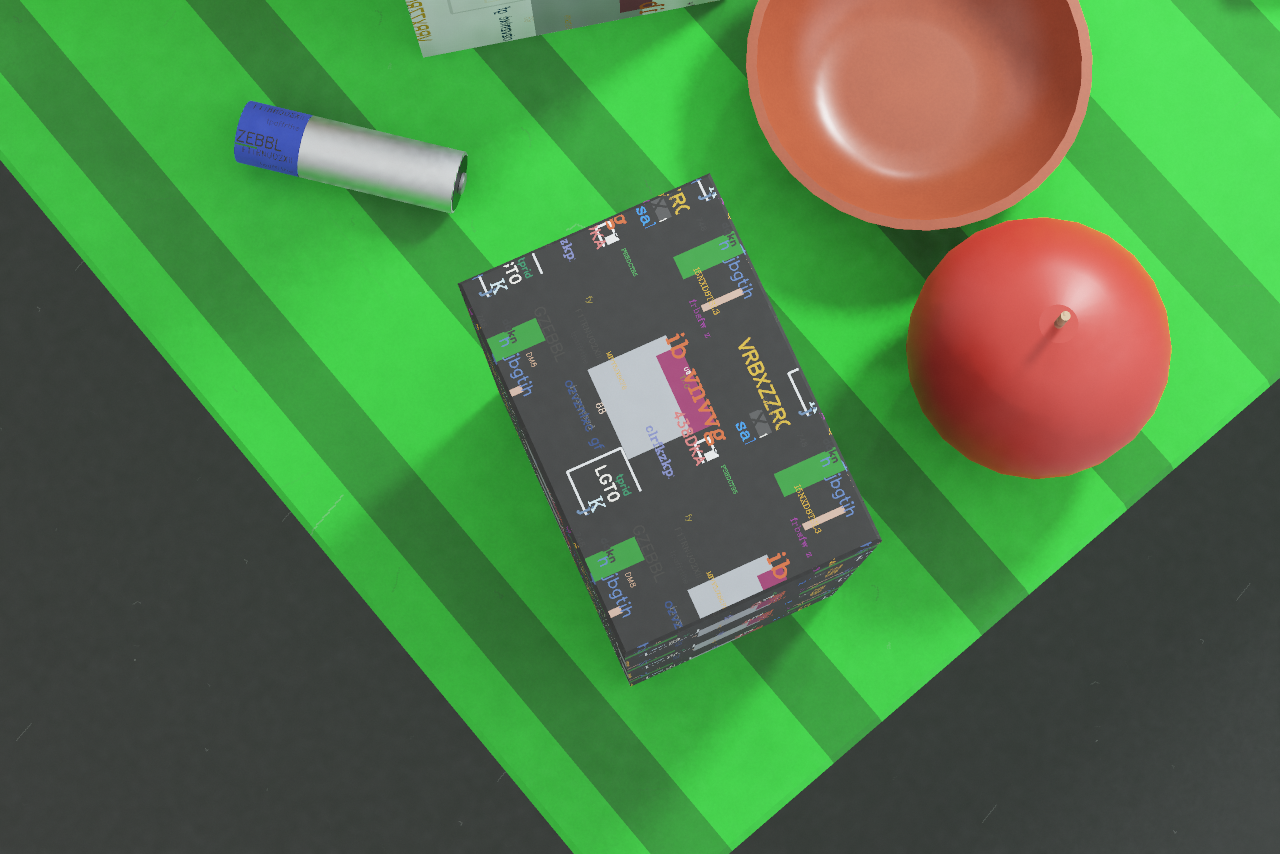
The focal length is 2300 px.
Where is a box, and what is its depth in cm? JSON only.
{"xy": [670, 428], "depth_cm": 51.6}
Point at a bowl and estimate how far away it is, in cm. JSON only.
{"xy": [920, 101], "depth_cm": 67.3}
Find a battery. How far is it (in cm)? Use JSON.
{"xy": [350, 156], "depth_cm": 65.7}
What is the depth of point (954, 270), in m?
0.617
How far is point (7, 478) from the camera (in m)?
1.285
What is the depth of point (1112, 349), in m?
0.600
